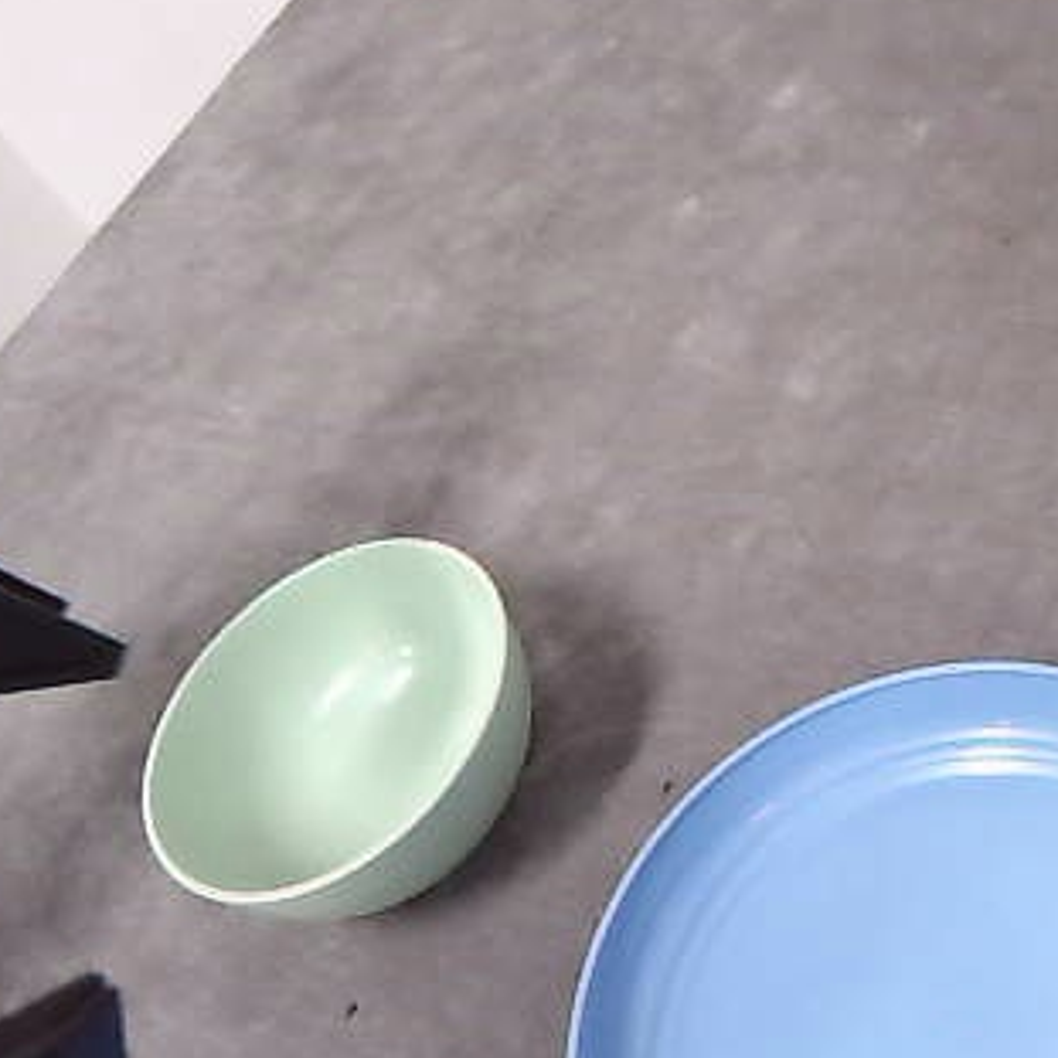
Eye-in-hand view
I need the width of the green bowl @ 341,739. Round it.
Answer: 13cm
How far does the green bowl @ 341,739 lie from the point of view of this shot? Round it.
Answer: 56cm
